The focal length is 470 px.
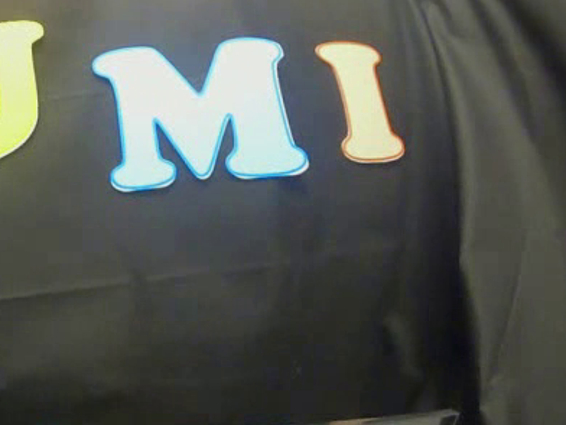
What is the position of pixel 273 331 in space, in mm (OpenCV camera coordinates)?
(-12, 262, 908)

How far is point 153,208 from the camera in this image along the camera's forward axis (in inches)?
32.34

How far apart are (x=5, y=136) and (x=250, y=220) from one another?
1.573 feet

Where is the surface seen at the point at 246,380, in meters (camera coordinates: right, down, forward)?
(-0.058, 0.377, 0.892)

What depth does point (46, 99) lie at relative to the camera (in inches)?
30.21

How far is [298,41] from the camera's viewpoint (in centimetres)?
92.7

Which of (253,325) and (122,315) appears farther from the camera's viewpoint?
(253,325)

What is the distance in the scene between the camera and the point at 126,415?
800 millimetres

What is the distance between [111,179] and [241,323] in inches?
15.29

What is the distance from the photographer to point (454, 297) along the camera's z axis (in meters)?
0.948

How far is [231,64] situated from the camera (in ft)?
2.839

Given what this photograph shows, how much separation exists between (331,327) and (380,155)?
41.4cm

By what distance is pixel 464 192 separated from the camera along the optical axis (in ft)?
3.129

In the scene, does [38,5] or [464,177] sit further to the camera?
[464,177]

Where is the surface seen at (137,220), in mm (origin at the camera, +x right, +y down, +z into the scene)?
(-256, 15, 812)

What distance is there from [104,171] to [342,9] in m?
0.684

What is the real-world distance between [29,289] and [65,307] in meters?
0.076

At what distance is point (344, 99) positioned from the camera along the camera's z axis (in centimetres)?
95.6

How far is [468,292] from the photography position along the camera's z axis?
0.895 metres

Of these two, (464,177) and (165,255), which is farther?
(464,177)

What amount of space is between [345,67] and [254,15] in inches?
8.41
